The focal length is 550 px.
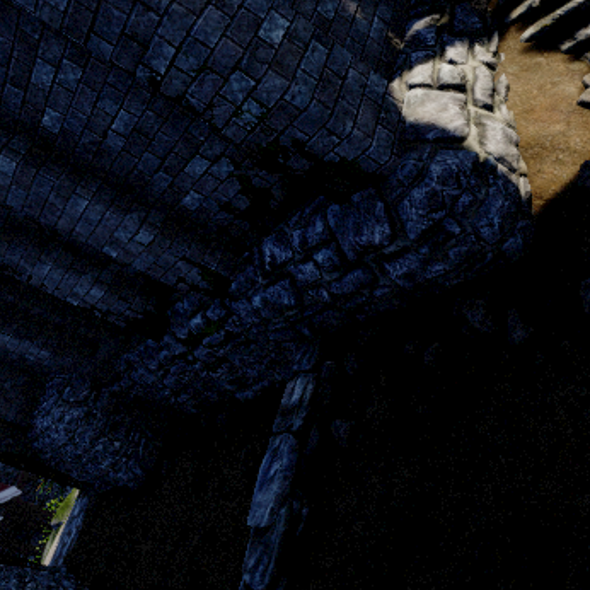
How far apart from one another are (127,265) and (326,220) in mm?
3589

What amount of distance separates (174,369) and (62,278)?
2414mm

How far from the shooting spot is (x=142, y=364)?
9896 mm

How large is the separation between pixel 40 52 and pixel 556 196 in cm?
431

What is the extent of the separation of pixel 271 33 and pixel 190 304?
432 cm

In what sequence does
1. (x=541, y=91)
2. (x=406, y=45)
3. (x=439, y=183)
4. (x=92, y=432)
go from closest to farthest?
(x=439, y=183) < (x=541, y=91) < (x=406, y=45) < (x=92, y=432)

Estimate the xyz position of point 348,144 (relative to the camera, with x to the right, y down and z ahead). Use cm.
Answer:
(41, -115, 395)

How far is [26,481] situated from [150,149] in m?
29.7

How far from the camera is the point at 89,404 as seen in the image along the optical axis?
11248 mm

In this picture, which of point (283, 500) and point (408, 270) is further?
point (283, 500)

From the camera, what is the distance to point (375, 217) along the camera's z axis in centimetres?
435

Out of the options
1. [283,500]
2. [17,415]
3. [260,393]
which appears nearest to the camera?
[283,500]

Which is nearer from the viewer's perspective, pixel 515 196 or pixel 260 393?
pixel 515 196

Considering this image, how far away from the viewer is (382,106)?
13.5 ft

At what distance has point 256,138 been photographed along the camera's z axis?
418 centimetres

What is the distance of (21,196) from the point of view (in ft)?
19.7

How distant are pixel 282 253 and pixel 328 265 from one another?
69cm

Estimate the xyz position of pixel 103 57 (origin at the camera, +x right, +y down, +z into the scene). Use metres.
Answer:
(-1.39, -1.75, 3.86)

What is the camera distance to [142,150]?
5194 millimetres

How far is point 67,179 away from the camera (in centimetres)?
565

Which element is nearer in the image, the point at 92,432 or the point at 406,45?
the point at 406,45

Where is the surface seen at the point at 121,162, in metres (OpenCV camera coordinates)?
(-1.71, -1.35, 5.46)

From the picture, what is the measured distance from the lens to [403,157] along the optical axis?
4.05 m
